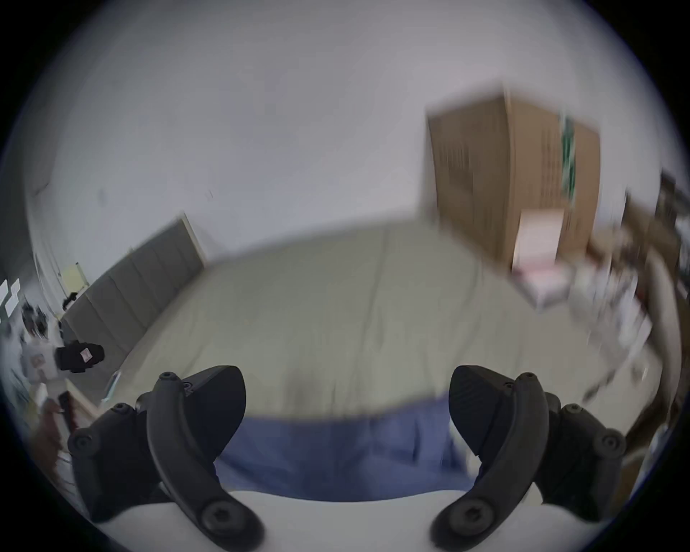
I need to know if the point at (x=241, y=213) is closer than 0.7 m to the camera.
no

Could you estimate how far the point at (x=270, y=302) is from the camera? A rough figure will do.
0.65 m

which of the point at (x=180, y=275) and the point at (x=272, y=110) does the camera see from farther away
the point at (x=180, y=275)

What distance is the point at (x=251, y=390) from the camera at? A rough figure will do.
0.38 m

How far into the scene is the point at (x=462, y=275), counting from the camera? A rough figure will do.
0.55 m

